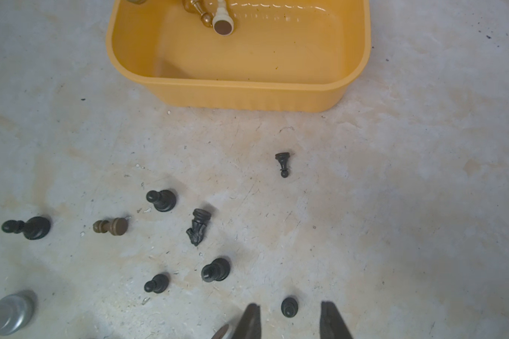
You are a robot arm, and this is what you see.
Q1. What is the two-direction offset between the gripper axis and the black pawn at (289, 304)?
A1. Left 0.1 inches / down 4.8 inches.

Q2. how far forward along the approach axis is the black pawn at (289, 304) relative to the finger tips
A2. Roughly 3.4 inches.

